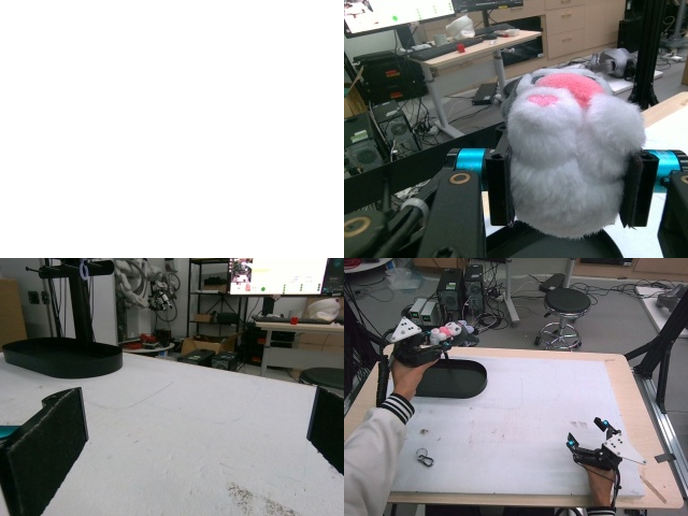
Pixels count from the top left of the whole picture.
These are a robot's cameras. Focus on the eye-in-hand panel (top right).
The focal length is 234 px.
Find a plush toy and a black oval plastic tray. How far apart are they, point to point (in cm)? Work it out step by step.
Plush toy: at (571, 156), depth ≈ 7.6 cm
Black oval plastic tray: at (563, 244), depth ≈ 30.3 cm
Offset in the image plane ≈ 14.4 cm
Depth offset = 30.3 − 7.6 = 22.7 cm
Total distance = √(offset in the image plane² + depth offset²) = √(14.4² + 22.7²) = 26.9 cm
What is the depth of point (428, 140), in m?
1.727
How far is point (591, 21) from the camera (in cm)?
299.4
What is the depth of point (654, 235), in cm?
30.4
